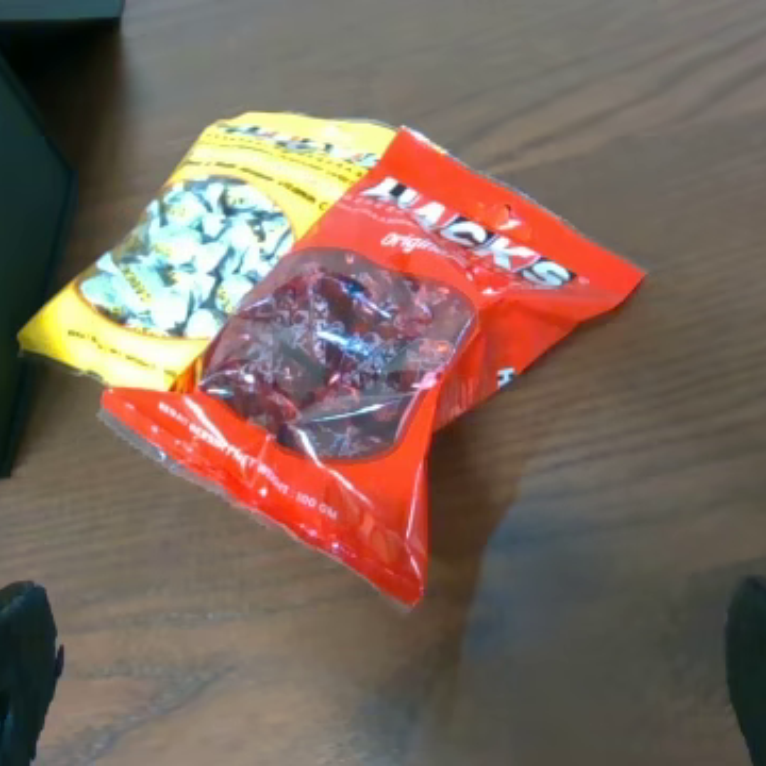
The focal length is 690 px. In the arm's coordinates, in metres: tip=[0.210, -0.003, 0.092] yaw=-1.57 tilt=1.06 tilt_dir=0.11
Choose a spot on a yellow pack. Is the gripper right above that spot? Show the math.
Yellow pack: pixel (269, 169)
Where the gripper would land: (458, 744)
Error right in the picture ≈ -0.063 m
Error up in the picture ≈ 0.210 m
Picture right, in the arm's axes = (cos(yaw), sin(yaw)) = (cos(-1.57), sin(-1.57)) = (0.001, -1.000)
Picture up, in the arm's axes = (-sin(yaw), cos(yaw)) = (1.000, 0.001)
Move = error right × picture right + error up × picture up = -0.063 × (0.001, -1.000) + 0.210 × (1.000, 0.001) = (0.210, 0.063) m
Goal = tip + move = (0.210, -0.003) + (0.210, 0.063) = (0.420, 0.060) m
Length of the move = √(0.210² + 0.063²) = 0.219 m
Lined up (within 0.02 m)? 0.219 ≥ 0.02, so no
